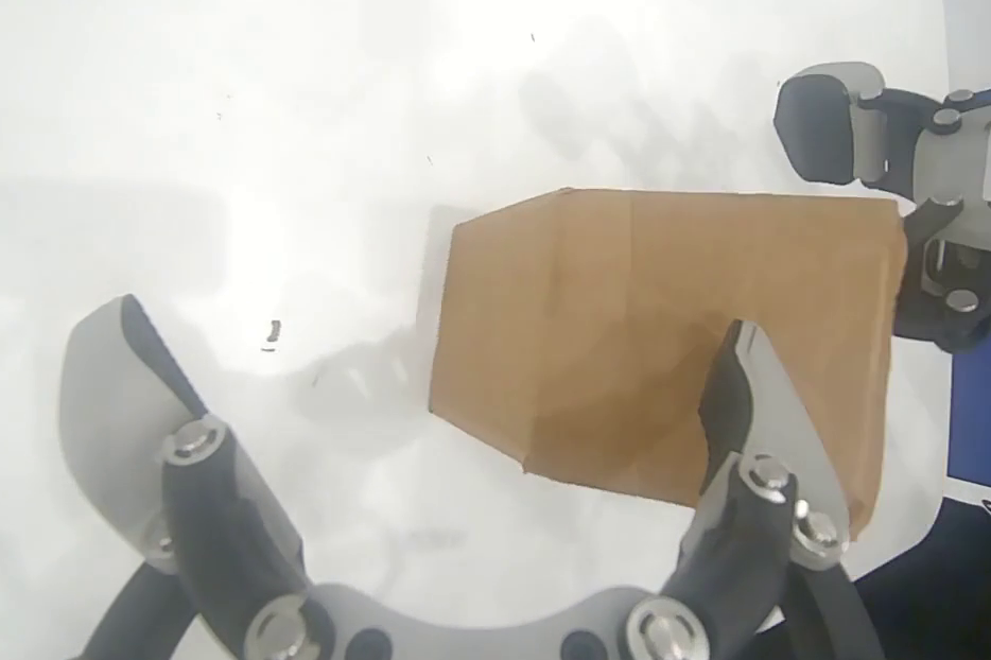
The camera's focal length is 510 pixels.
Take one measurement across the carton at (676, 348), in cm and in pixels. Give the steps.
True size: about 15.2 cm
Edges: (418, 322), (888, 371)
Size in the image = sqrt((888 - 418)^2 + (371 - 322)^2) = 473 px
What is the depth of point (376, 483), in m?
0.20
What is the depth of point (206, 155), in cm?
17.0
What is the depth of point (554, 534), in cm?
23.5
